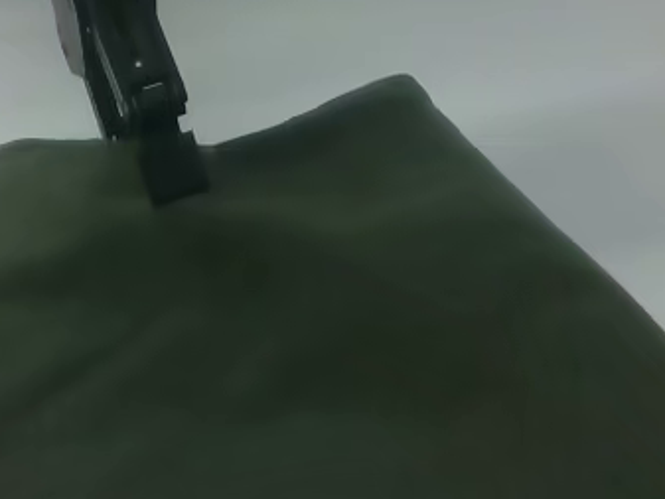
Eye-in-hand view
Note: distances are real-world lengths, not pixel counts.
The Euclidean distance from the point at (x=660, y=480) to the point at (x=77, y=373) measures 165mm.
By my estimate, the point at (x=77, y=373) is 353mm from the camera.
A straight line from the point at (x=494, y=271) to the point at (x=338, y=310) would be 56mm long.
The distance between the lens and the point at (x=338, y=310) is 377mm.
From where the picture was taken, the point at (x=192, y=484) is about 313mm away.
